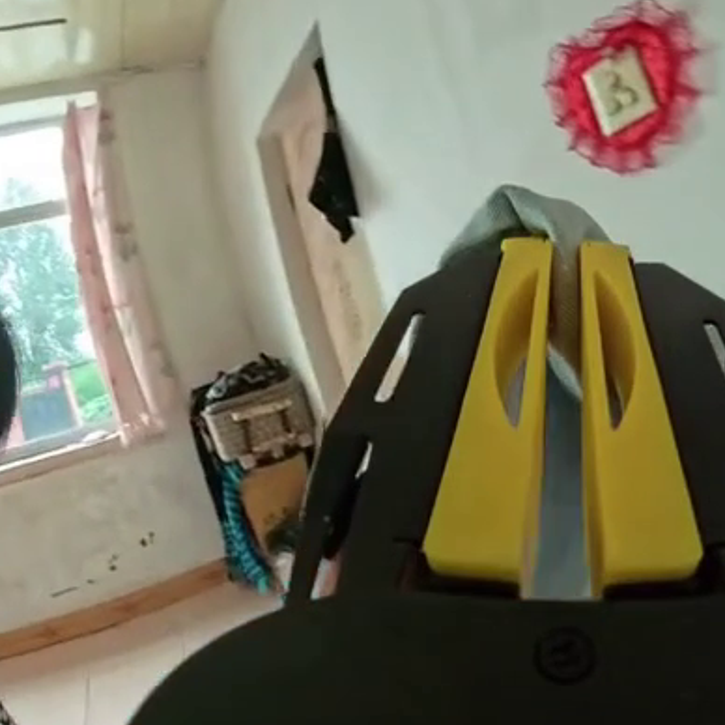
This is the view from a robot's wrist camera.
The point at (423,148) lies at roughly 1.4 m from the camera.
The range from the camera to the point at (199,200) is 4.3 m.
The estimated depth of the point at (167,99) from the camera is 4.2 m.
The estimated depth of the point at (260,184) from the camera is 3.3 m.
The distance between the lens and the point at (277,383) is 3.6 m.
